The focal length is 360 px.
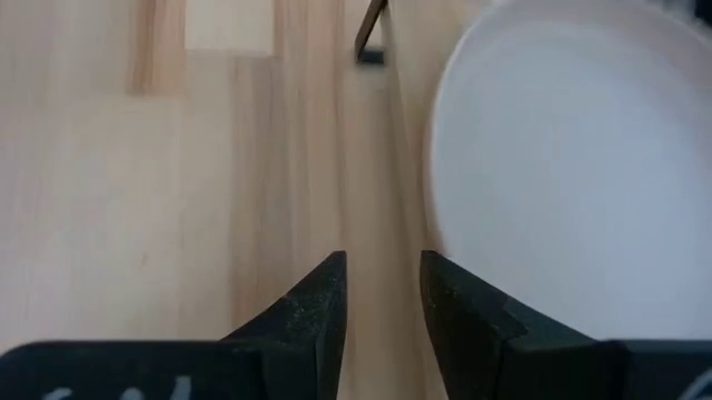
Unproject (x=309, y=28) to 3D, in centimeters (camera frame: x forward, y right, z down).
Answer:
(19.0, -2.3, -9.2)

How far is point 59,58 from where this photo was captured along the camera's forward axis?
0.155 metres

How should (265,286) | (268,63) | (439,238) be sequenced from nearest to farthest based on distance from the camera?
(439,238) → (265,286) → (268,63)

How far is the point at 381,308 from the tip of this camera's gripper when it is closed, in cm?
6.3

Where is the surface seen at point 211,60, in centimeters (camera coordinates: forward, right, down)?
(17.3, -6.8, -6.8)

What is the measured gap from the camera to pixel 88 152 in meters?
0.150

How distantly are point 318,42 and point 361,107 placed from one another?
41mm

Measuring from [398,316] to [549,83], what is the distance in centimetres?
12.8

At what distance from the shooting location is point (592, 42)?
0.571ft

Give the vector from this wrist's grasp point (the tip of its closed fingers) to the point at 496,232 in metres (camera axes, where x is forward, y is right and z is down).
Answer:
(0.035, 0.047, -0.006)

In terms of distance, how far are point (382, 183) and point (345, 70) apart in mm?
64

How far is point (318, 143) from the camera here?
176mm

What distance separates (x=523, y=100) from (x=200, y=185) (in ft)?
0.486

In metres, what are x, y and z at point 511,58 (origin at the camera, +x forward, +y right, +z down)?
(0.160, 0.070, -0.064)

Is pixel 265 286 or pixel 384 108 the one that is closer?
pixel 265 286

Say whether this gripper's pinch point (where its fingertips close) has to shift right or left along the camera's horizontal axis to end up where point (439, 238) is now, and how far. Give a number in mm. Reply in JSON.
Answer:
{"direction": "right", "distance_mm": 21}

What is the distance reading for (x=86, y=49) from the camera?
6.26 inches

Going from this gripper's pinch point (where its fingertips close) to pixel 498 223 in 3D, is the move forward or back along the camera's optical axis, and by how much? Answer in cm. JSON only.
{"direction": "forward", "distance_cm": 3.6}

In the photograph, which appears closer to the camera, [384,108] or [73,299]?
[73,299]

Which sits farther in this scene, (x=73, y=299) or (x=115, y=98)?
(x=115, y=98)

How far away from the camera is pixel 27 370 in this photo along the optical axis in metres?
0.035

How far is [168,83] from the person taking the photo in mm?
165

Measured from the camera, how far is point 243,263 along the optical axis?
0.155 m

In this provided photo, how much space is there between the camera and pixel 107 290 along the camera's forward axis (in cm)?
14.1

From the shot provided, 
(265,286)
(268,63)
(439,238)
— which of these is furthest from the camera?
(268,63)

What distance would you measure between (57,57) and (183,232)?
0.095m

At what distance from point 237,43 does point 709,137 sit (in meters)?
0.245
